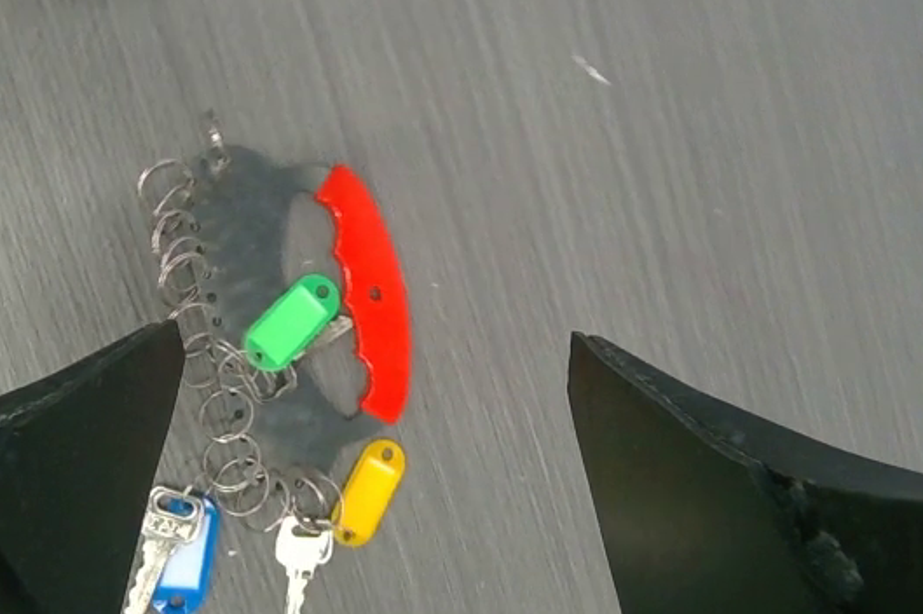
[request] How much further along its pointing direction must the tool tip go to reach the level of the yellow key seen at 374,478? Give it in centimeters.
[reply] It's 4.0 centimeters.
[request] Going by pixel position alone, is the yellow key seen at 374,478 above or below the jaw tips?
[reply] The yellow key seen at 374,478 appears below the jaw tips in the image.
